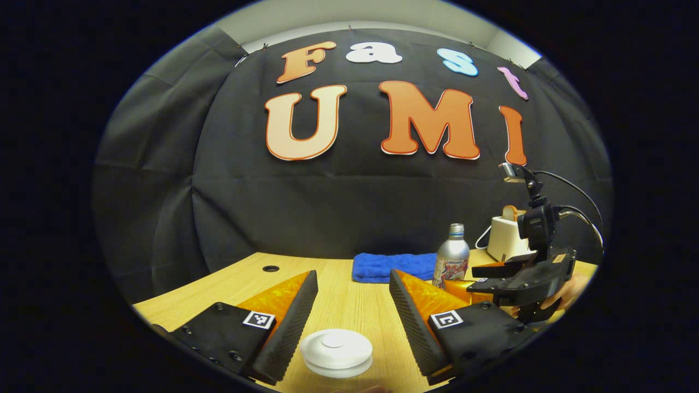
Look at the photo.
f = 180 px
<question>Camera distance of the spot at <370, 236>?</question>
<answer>23.3 inches.</answer>
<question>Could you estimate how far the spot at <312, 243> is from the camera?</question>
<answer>Roughly 24.4 inches from the viewpoint.</answer>
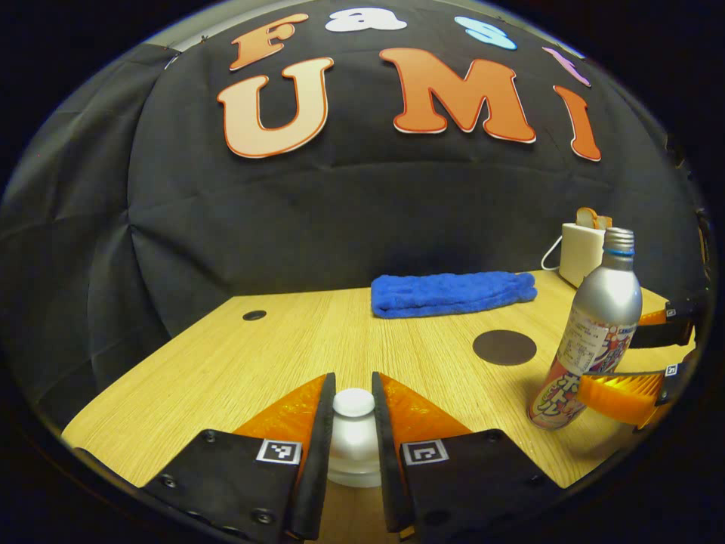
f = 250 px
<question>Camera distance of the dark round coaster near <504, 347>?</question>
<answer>11.3 inches.</answer>
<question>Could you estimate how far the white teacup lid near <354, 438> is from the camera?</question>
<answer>Roughly 3.5 inches from the viewpoint.</answer>
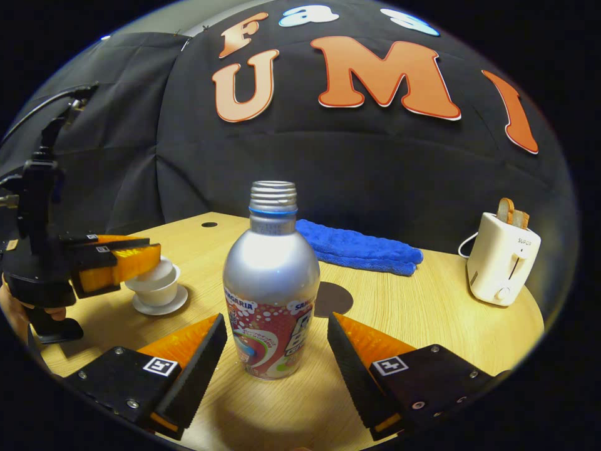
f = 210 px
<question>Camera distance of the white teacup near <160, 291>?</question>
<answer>7.6 inches.</answer>
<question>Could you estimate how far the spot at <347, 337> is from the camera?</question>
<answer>Roughly 4.2 inches from the viewpoint.</answer>
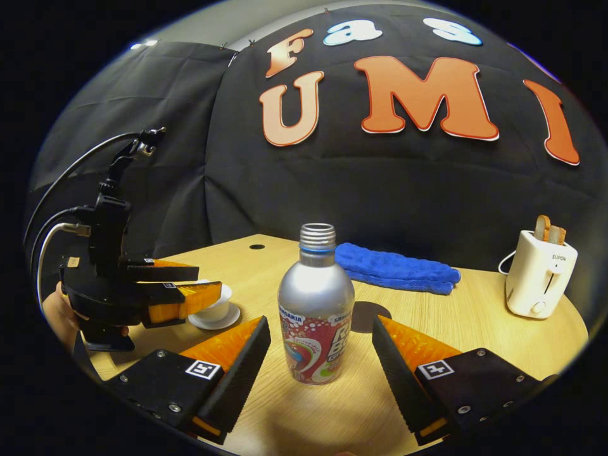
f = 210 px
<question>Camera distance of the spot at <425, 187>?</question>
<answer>16.1 inches.</answer>
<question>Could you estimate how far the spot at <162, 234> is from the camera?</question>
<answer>Roughly 32.2 inches from the viewpoint.</answer>
